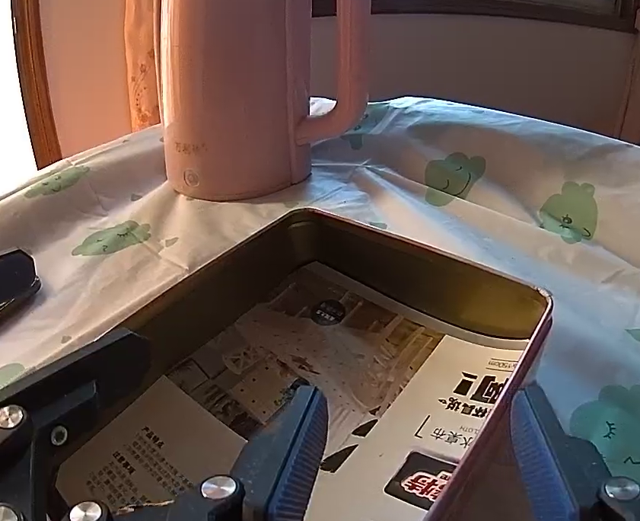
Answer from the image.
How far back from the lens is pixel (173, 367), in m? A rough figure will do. The camera is 0.23m from pixel (173, 367).
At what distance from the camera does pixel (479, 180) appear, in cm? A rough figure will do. I'd say 34cm.
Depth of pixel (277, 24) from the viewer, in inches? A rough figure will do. It's roughly 13in from the lens.
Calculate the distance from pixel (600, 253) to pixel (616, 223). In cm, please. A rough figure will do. About 3cm, straight-line.
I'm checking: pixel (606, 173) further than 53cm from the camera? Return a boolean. false
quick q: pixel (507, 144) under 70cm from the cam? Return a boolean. true
